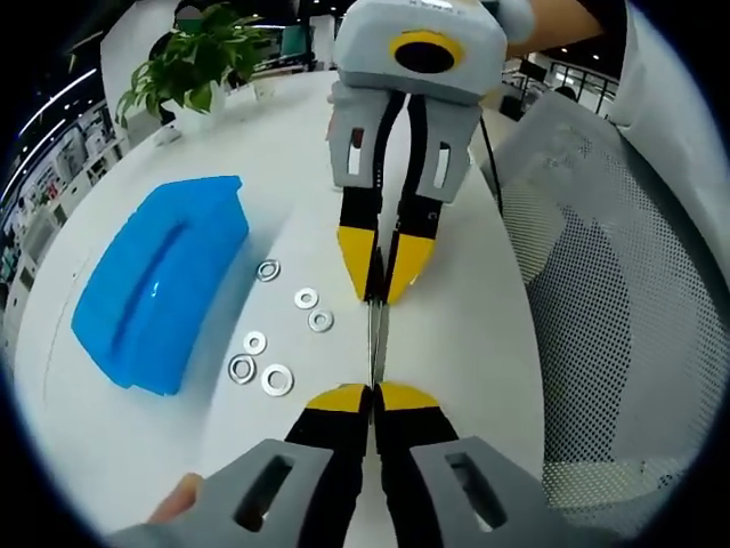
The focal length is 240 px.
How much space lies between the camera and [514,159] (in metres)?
0.246

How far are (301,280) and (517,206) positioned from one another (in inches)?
10.62

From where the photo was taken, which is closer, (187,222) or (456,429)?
(456,429)

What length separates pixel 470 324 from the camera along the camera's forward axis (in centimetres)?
14.8

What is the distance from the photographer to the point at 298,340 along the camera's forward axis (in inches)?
5.45

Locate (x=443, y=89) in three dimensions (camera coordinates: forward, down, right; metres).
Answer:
(0.087, -0.089, 0.035)

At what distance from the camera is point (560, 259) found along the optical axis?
0.197 metres

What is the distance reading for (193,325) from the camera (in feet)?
0.423

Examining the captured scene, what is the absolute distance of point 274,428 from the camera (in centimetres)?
10.5

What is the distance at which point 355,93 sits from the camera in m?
0.101

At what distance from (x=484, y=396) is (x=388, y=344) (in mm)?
68

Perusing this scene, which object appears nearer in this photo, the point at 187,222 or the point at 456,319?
the point at 456,319

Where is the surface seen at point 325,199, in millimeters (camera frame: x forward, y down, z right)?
(223, -73, -43)

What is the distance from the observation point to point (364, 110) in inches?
4.17

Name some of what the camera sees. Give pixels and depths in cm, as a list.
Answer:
- tweezers [376, 336]: 14.2 cm

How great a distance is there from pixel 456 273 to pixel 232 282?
0.170 metres

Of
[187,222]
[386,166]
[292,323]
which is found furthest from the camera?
[386,166]

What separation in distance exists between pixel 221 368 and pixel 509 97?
5.460 meters
